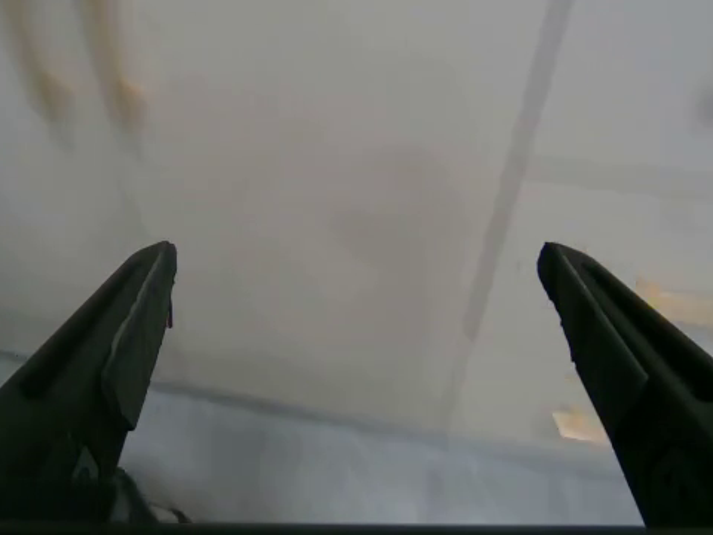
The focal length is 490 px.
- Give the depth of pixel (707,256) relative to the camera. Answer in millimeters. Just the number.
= 455
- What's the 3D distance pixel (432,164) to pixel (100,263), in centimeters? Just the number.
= 42.8
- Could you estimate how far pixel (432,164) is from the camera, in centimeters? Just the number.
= 42.9
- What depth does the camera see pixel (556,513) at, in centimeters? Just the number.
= 73.4
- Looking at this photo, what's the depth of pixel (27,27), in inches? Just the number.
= 15.2
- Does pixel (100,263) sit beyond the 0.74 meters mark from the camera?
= No
